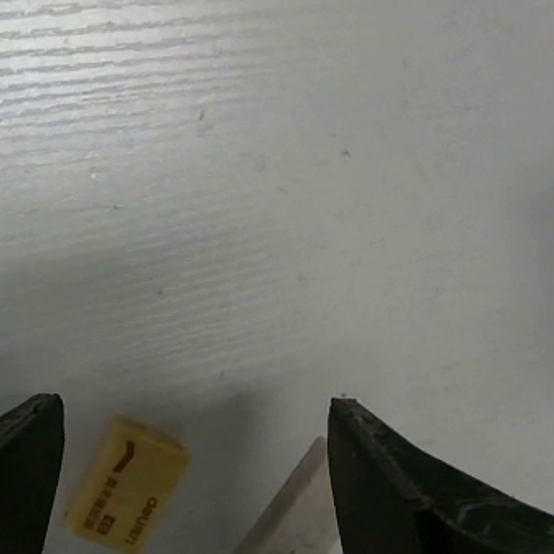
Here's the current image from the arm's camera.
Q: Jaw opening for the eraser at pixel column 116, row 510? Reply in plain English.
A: About 2.3 centimeters across.
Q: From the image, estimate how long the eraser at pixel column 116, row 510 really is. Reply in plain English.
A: close to 3.4 centimeters
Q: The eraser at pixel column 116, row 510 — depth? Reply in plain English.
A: Roughly 17.4 centimeters from the viewpoint.
